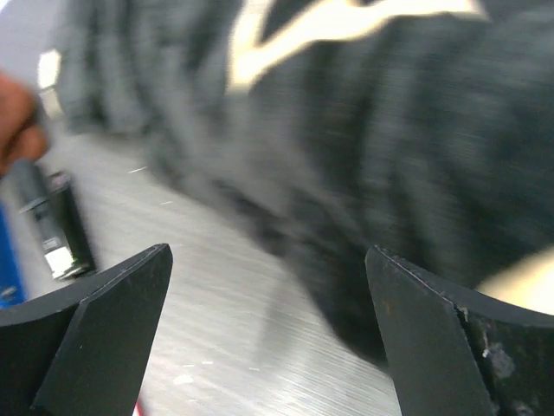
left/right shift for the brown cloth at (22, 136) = left: 12.6 in
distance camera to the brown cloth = 17.0 in
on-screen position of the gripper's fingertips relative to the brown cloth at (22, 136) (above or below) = below
